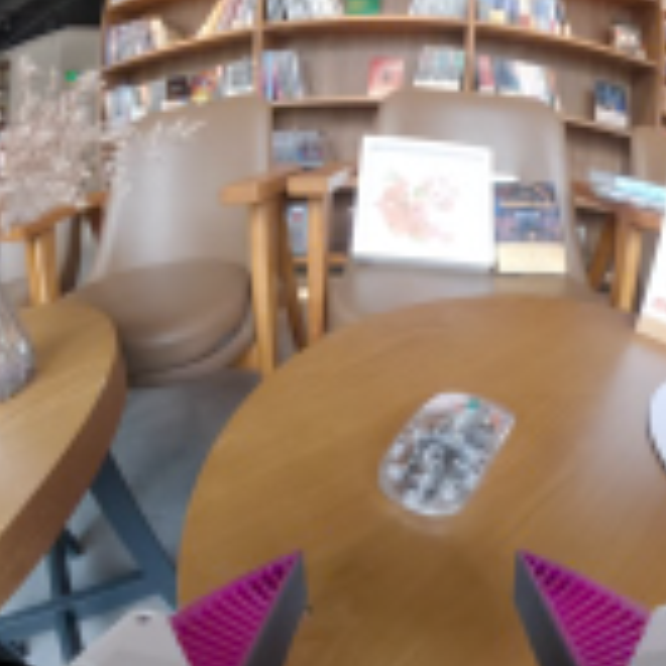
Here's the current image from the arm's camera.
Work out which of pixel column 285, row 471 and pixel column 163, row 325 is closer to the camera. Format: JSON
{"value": "pixel column 285, row 471"}
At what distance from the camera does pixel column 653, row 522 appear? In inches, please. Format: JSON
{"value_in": 8.1}
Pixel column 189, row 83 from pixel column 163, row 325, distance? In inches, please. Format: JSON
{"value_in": 68.6}
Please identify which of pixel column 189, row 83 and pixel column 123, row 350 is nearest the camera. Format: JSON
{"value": "pixel column 123, row 350"}
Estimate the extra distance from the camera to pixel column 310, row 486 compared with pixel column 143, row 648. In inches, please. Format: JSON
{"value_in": 7.4}
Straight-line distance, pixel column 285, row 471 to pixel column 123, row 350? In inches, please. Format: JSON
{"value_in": 20.3}
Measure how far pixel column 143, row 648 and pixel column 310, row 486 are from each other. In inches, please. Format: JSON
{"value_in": 7.5}
